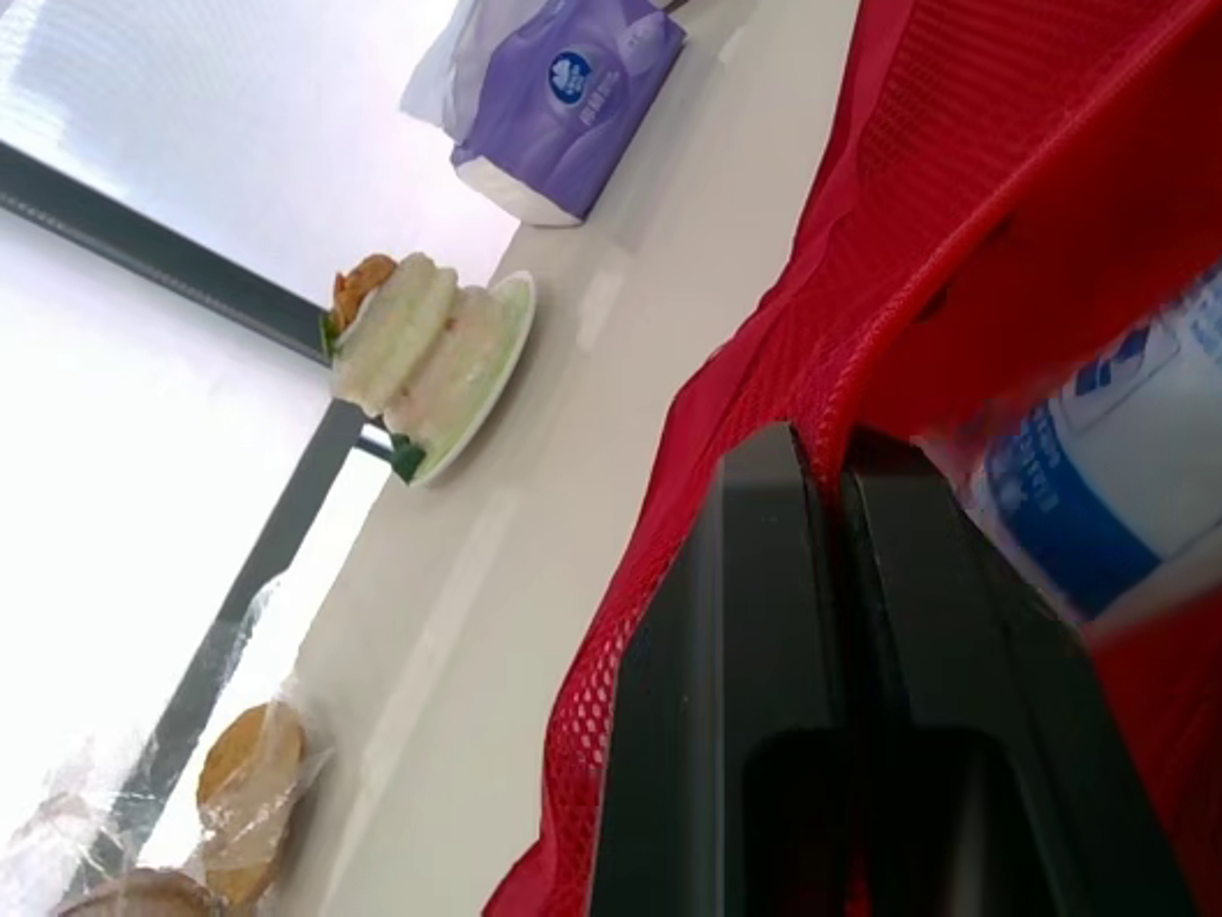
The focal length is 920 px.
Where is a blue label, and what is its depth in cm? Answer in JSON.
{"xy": [1056, 517], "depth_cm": 9.6}
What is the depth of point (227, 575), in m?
0.646
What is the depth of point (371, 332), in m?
0.414
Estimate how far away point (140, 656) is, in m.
0.612
